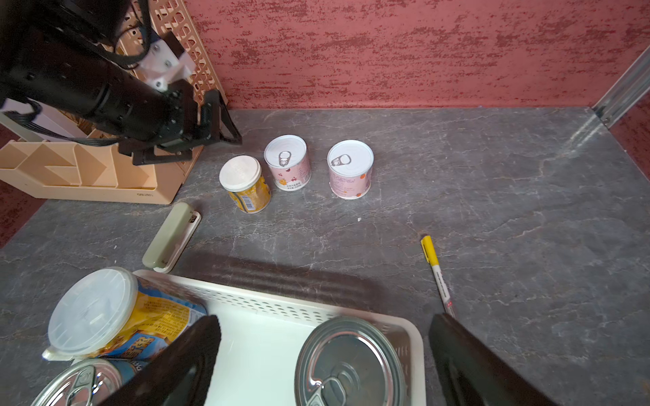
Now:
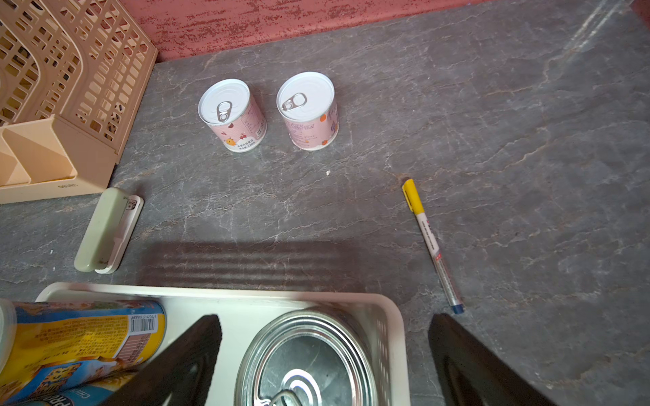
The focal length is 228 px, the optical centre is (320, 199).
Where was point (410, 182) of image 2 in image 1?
[428, 238]
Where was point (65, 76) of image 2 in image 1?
hidden
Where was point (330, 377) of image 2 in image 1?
[368, 371]
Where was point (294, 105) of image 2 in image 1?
[340, 162]
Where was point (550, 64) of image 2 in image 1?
[545, 163]
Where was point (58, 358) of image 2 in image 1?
[146, 327]
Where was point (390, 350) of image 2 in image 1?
[412, 364]
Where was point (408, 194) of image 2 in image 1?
[426, 248]
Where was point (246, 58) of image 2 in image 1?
[299, 118]
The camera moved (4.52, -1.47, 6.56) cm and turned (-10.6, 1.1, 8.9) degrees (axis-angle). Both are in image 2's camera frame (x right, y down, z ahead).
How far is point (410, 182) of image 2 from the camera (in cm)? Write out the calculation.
In image 1: (428, 238)
Lens distortion: small
Without the rotation = (428, 238) rotated by (10.6, -1.1, -8.9) degrees = (423, 179)
Disparity in x = 423 - 410 = 13 px
Pixels from centre = 423 - 320 = 103 px
Depth = (focal length * move right - pixels from centre * move ahead) / disparity = (228 * 4.52 - 103 * 6.56) / 13 = (1030.56 - 675.68) / 13 = 354.88 / 13 = 27.3 cm
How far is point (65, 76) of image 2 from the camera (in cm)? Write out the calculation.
In image 1: hidden, so can't triangulate
Estimated depth ≈ 33.3 cm
